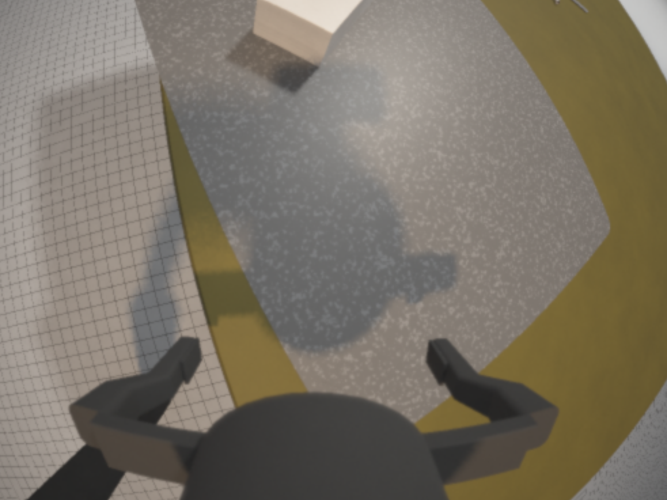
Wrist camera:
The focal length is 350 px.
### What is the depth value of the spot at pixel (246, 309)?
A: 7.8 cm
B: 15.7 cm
B

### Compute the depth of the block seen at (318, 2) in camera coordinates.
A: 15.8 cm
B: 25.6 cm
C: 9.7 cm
A

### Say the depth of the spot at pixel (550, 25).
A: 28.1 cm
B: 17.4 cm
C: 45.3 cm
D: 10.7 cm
A

